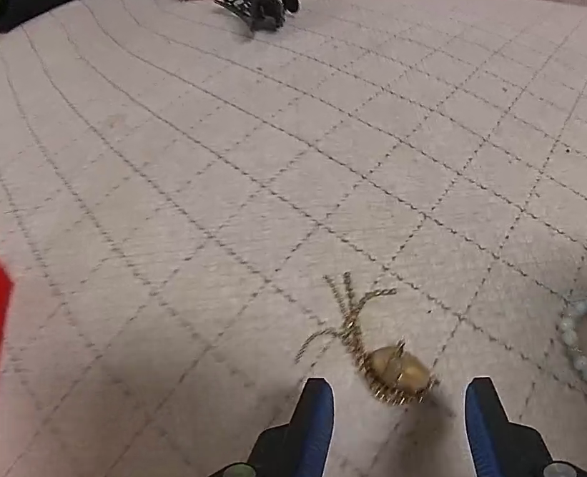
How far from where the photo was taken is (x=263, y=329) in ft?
0.514

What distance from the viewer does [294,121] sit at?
0.771ft

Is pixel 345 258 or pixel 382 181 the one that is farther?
pixel 382 181

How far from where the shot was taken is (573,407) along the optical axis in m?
0.121

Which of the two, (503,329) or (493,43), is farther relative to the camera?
(493,43)

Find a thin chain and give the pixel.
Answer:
[397,372]

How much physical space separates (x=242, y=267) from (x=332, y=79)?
0.473ft

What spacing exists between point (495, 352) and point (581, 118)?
181 millimetres

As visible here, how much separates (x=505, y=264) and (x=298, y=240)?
0.086 meters

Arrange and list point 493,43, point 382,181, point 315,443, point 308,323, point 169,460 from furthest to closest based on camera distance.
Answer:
point 493,43
point 382,181
point 308,323
point 169,460
point 315,443

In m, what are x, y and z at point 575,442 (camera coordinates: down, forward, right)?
(0.069, 0.113, 0.091)

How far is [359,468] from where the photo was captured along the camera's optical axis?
12.1 centimetres

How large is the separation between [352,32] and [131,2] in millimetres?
273

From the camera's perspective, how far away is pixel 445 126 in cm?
22.3

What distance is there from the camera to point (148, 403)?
14.3 centimetres

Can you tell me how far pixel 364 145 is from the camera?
0.711 feet

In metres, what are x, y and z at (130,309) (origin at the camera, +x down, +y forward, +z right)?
(0.027, 0.169, -0.067)

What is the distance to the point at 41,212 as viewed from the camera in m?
0.214
